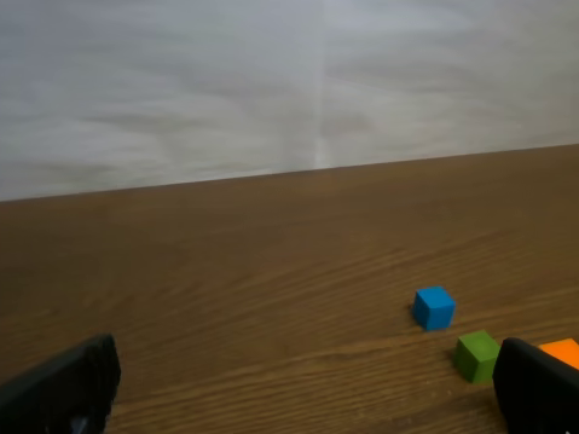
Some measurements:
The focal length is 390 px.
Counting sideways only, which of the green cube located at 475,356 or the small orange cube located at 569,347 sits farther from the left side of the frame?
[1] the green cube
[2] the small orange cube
[2] the small orange cube
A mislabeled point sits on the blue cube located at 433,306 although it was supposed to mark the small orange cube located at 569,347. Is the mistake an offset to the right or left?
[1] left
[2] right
[1] left
